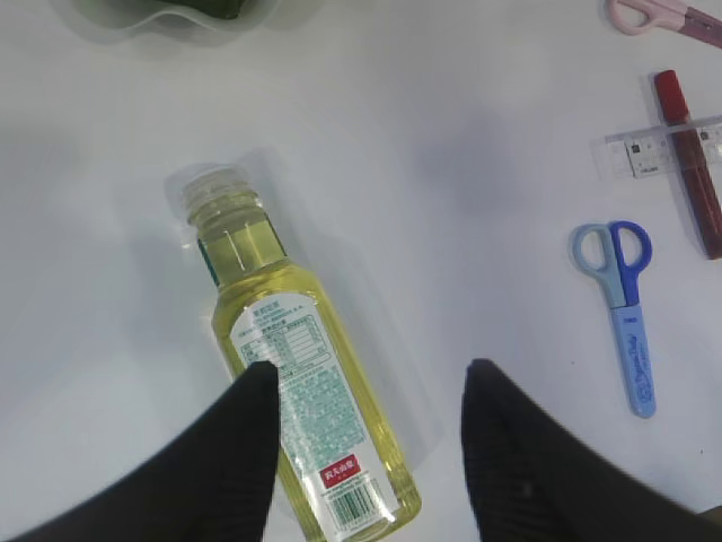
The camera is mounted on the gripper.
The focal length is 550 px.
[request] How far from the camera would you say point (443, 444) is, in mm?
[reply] Maybe 329 millimetres.
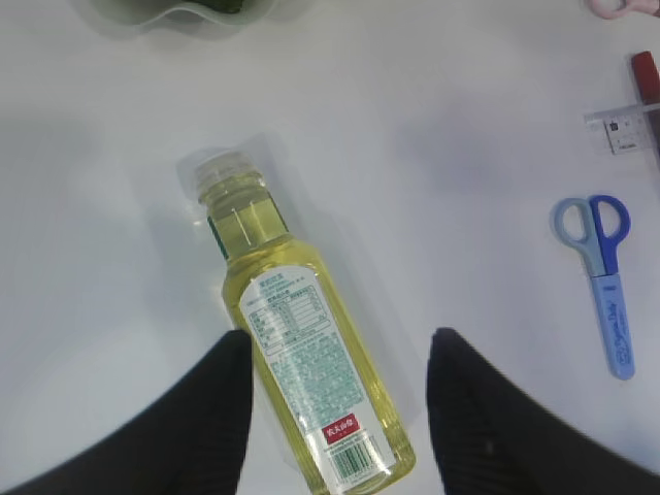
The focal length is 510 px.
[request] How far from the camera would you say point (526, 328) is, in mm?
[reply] Maybe 338 millimetres.
